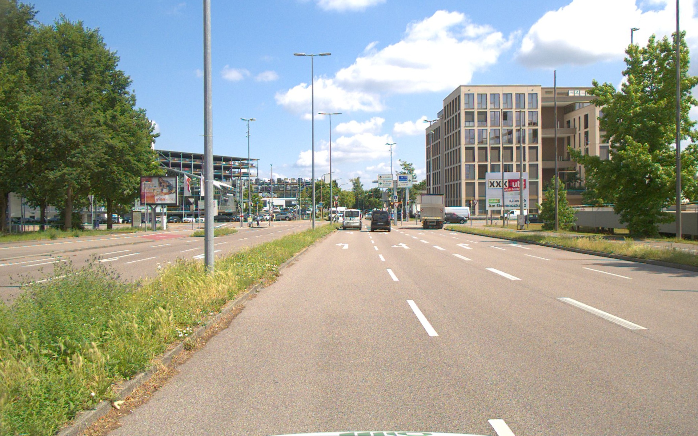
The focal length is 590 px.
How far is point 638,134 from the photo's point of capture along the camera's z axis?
99.3 ft

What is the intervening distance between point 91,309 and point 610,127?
3078 cm

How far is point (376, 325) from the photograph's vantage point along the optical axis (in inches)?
324

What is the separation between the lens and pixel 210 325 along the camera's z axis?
7.58m

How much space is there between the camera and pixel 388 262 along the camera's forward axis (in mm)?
18829

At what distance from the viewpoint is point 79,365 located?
4490 mm

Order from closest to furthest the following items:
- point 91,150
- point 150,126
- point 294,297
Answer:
point 294,297 → point 91,150 → point 150,126

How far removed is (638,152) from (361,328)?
84.6 ft

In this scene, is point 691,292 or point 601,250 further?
point 601,250

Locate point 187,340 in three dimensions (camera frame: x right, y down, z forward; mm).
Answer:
(-1870, 1340, 6568)

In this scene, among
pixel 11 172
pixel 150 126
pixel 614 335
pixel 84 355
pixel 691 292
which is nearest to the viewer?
pixel 84 355

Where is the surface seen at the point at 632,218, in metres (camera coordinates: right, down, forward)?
(14.85, 0.19, 31.36)

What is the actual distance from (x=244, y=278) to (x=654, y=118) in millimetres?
27912

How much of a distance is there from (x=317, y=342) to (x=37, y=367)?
3.13m

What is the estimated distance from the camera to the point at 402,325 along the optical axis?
8179mm

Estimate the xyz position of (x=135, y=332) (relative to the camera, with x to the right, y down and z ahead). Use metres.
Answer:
(-2.26, 1.16, 6.05)

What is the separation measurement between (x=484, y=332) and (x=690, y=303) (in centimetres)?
499

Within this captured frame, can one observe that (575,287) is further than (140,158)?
No

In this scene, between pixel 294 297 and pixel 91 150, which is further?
pixel 91 150

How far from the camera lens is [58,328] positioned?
5550mm

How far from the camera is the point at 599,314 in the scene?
9206 mm

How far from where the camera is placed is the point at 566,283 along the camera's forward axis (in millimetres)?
13247

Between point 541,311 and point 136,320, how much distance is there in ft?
20.1
